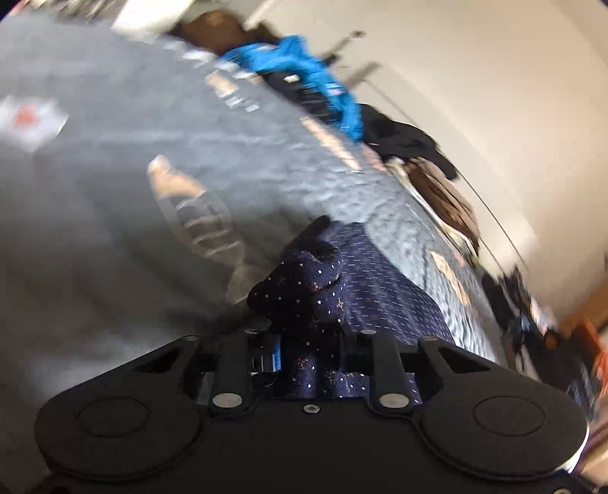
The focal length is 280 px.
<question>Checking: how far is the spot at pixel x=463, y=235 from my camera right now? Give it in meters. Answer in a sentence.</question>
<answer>The photo places the spot at pixel x=463, y=235 at a depth of 1.30 m.</answer>
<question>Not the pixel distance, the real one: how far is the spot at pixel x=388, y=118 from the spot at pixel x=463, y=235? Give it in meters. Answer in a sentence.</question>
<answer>The direct distance between the spot at pixel x=388, y=118 and the spot at pixel x=463, y=235 works out to 0.70 m.</answer>
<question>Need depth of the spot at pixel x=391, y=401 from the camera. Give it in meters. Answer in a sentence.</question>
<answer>From where the picture was taken, the spot at pixel x=391, y=401 is about 0.06 m away.</answer>
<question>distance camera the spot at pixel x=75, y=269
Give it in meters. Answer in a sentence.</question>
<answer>By my estimate, the spot at pixel x=75, y=269 is 0.11 m from the camera.</answer>
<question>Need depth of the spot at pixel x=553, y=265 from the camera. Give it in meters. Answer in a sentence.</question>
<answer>The camera is separated from the spot at pixel x=553, y=265 by 1.43 m.</answer>
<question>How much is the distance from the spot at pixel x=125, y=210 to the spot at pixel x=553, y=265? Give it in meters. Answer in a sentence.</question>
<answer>Going straight from the spot at pixel x=125, y=210 to the spot at pixel x=553, y=265 covers 2.19 m.</answer>
